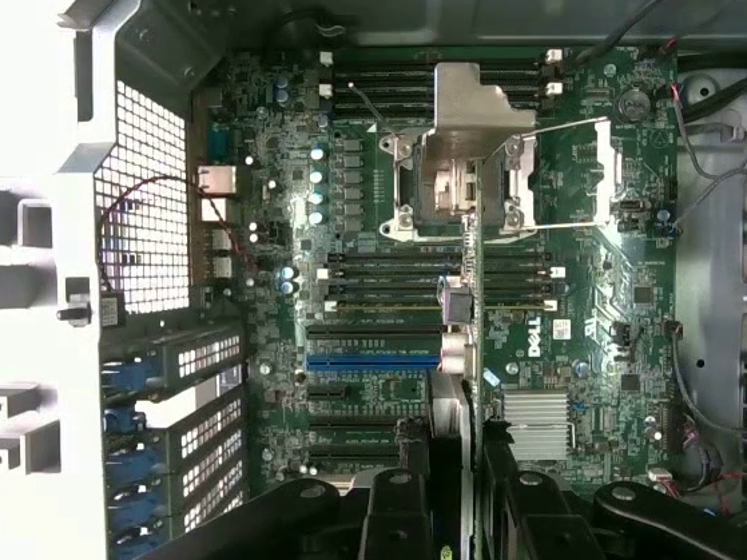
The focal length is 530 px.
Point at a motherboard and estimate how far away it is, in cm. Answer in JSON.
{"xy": [365, 235], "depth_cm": 34.7}
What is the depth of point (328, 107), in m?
0.33
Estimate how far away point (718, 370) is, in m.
0.36
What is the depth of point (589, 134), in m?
0.34
